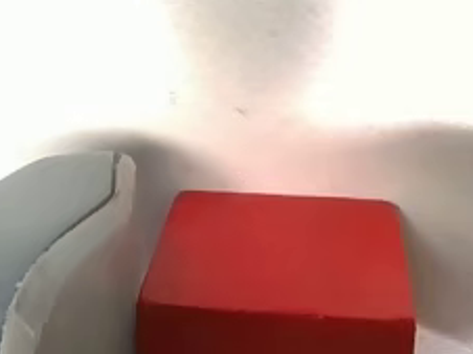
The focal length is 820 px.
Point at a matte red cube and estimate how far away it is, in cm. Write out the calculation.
Location: (273, 344)
Endpoints: (137, 339), (415, 339)
Apparent span = 415 - 137 = 278 px
Actual span ≈ 3.9 cm
Distance = focal length × actual span / apparent span = 820 × 3.9 / 278 = 11.5 cm
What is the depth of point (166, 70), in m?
0.146
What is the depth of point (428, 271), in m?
0.153
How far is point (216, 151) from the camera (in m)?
0.151
